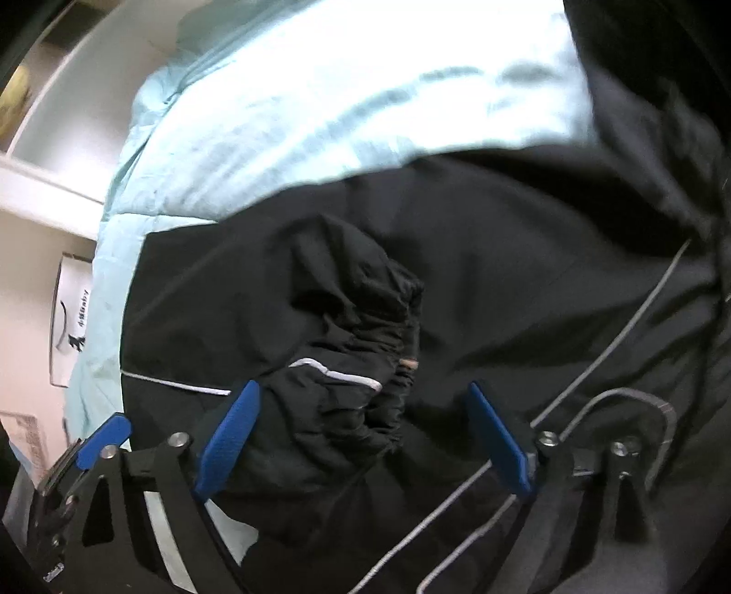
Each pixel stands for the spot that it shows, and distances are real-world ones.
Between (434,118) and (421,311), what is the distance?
12.7 centimetres

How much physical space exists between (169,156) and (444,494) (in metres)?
0.513

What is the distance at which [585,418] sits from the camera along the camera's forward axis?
0.089 metres

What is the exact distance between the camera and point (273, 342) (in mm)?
117

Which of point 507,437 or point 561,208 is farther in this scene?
point 561,208

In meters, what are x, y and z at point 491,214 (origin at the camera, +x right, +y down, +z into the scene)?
(0.060, -0.042, 0.117)

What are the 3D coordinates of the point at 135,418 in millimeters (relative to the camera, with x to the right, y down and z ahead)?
(-132, 66, 113)

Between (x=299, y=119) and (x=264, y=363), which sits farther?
(x=299, y=119)

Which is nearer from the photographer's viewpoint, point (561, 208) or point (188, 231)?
point (561, 208)

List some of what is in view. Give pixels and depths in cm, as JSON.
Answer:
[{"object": "black jacket", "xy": [503, 283], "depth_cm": 11.0}, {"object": "bunched elastic cuff", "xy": [366, 329], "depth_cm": 11.1}, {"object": "bed", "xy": [320, 92], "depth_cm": 18.4}]

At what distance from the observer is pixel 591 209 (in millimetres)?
98

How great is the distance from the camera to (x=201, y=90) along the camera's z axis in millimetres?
327

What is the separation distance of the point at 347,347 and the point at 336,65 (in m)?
0.242

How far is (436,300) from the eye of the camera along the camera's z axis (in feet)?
0.395

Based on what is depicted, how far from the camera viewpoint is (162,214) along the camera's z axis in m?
0.291

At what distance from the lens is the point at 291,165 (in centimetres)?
18.6

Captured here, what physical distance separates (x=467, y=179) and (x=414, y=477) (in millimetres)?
142

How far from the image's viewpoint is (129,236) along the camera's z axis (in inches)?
13.10
